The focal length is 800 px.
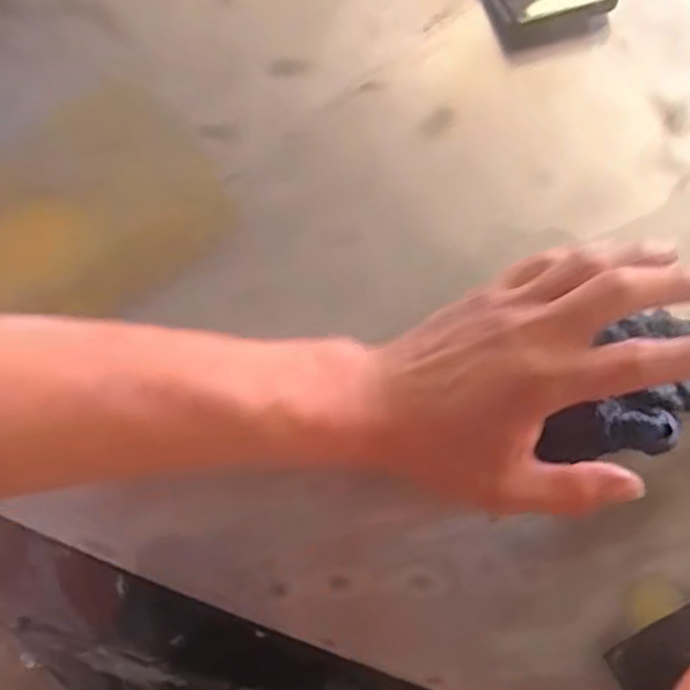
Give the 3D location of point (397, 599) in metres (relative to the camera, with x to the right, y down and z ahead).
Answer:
(0.030, 0.141, 0.431)

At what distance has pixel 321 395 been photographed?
37.3 cm

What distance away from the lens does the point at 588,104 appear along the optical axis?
1.656 ft

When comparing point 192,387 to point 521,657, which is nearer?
point 192,387

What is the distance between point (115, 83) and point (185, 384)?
28.6cm

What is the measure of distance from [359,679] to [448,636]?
0.658 feet

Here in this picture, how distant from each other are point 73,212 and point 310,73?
17.2 centimetres

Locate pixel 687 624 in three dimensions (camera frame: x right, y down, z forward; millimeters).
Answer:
(176, 144, 383)

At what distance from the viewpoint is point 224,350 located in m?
0.371

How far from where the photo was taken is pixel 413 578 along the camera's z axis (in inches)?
16.96

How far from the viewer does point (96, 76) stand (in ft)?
1.851

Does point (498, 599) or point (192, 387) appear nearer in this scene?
point (192, 387)

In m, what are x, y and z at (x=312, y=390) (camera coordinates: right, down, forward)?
(-0.014, 0.022, 0.373)

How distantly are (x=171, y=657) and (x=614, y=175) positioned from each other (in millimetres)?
508

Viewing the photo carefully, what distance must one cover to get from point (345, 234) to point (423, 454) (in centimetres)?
17.3

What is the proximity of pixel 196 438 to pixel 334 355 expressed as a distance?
76 mm

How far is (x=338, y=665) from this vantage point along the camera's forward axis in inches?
23.63

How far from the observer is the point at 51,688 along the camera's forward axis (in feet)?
4.503

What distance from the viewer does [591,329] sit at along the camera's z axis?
356 millimetres

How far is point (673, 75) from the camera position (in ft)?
1.689
